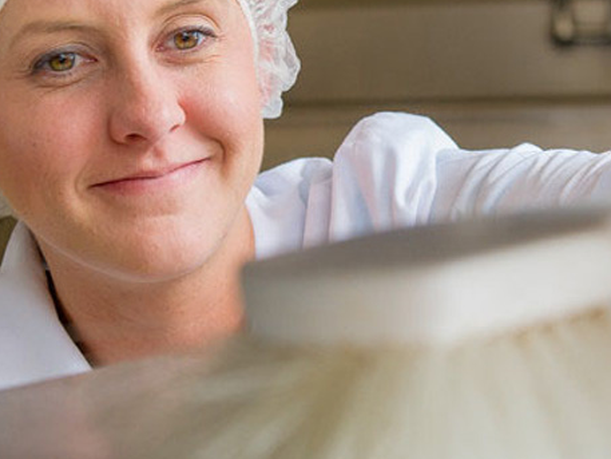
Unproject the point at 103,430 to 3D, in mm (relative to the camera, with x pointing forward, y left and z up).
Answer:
(384, 46, -46)

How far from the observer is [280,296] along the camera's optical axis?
322mm

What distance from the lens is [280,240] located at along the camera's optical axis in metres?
1.15

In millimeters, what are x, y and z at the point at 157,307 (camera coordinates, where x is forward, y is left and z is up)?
(1069, 95, -49)

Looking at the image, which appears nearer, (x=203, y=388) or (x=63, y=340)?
(x=203, y=388)

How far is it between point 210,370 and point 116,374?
0.07 m

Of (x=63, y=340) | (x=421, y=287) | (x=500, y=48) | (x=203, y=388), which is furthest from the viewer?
(x=500, y=48)

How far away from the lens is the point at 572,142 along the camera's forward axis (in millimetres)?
1829

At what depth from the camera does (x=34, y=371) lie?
3.28ft

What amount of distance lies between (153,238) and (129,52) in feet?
0.36

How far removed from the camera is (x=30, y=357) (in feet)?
3.31

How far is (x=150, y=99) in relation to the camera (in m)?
0.98

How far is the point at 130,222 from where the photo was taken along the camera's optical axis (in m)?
1.00

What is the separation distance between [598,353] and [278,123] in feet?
5.28

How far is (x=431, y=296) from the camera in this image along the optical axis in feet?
1.02

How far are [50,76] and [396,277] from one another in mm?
727

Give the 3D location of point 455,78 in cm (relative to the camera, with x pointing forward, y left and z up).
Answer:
(210, -19, 19)

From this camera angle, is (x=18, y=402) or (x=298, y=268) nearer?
(x=298, y=268)

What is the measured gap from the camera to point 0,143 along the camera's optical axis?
1.02 metres

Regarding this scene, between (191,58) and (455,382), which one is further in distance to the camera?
(191,58)

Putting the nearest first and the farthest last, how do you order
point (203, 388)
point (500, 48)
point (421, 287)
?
point (421, 287) → point (203, 388) → point (500, 48)

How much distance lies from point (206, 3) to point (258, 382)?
0.68 metres

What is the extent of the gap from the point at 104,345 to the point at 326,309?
78 cm
